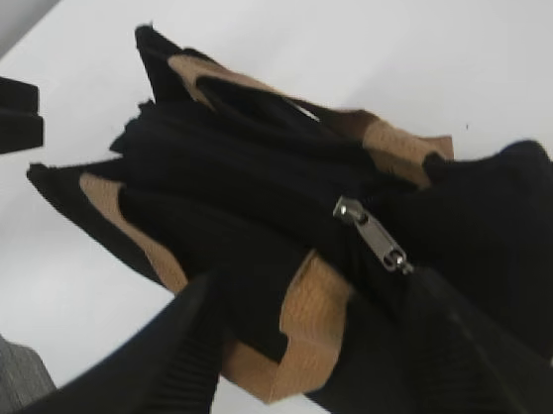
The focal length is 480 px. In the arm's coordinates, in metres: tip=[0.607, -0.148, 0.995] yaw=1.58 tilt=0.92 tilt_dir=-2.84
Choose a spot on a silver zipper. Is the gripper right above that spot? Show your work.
Silver zipper: at (371, 234)
Spot straight below the gripper: (432, 383)
Error right in the picture: about 0.002 m
Error up in the picture: about 0.043 m
Picture right, in the arm's axes = (cos(yaw), sin(yaw)) = (cos(1.58), sin(1.58)) = (-0.009, 1.000)
Picture up, in the arm's axes = (-sin(yaw), cos(yaw)) = (-1.000, -0.009)
Move = error right * picture right + error up * picture up = 0.002 * (-0.009, 1.000) + 0.043 * (-1.000, -0.009) = (-0.043, 0.002) m
Goal = tip + move = (0.607, -0.148) + (-0.043, 0.002) = (0.564, -0.146) m
Length of the move = sqrt((-0.043)^2 + 0.002^2) = 0.043 m
Lined up (within 0.02 m)? 0.043 >= 0.02, so no
